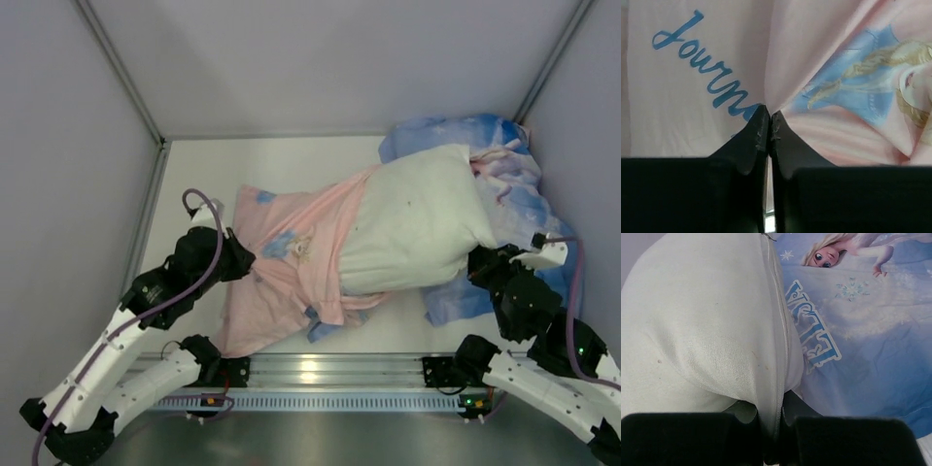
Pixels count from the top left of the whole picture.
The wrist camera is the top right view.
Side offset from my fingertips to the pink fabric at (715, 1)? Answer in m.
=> Left: 0.053 metres
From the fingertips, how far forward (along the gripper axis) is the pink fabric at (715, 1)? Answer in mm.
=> 147 millimetres
